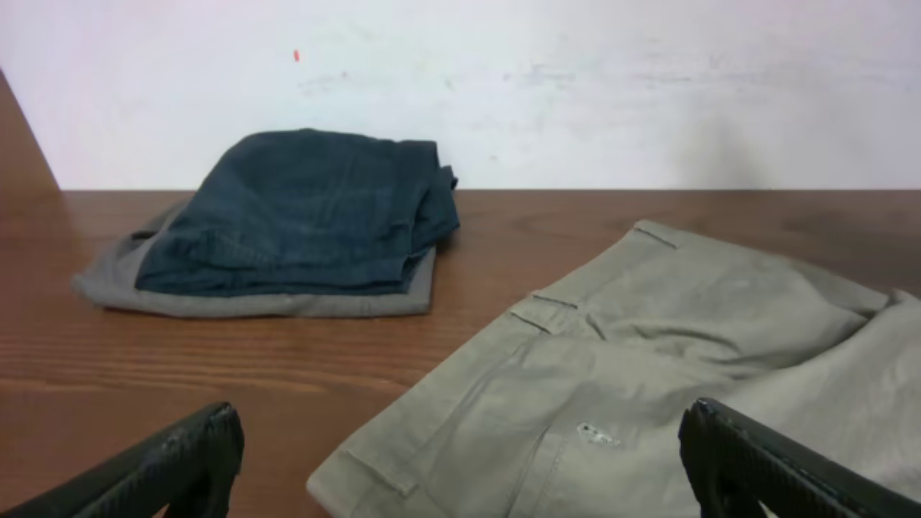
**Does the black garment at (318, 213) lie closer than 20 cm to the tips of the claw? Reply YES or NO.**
NO

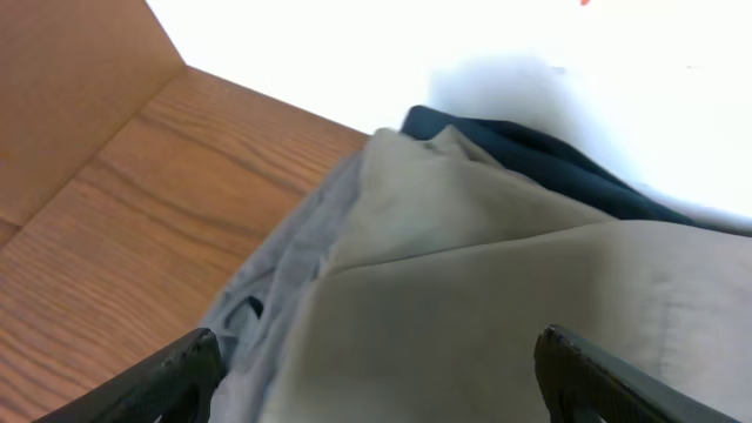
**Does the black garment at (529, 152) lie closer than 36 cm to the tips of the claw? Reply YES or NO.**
YES

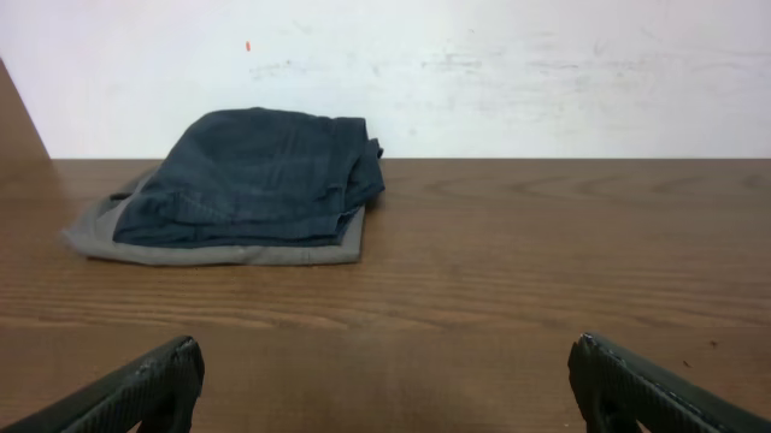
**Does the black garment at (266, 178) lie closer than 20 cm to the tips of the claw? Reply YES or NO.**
NO

